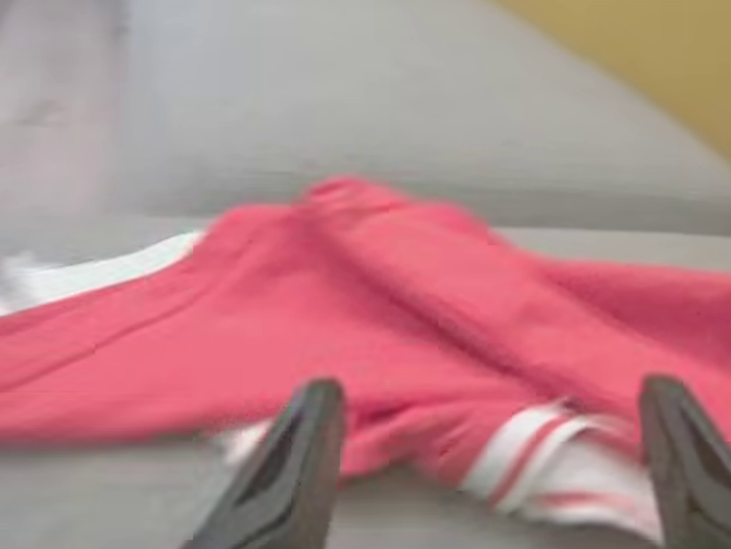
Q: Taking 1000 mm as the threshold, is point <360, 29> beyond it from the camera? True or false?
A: False
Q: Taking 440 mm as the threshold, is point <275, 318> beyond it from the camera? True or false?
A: False
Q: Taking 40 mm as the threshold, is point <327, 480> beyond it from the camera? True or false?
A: True
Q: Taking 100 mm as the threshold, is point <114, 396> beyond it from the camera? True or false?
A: True
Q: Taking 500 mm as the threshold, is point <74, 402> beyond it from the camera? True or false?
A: False
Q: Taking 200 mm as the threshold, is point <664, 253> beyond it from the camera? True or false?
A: True
